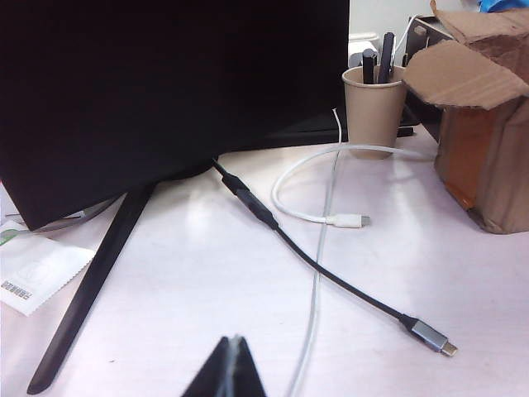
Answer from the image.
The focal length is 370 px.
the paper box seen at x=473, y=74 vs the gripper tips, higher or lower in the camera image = higher
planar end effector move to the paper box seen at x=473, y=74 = 5.9 inches to the right, 1.1 inches up
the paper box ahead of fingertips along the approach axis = 8.3 inches
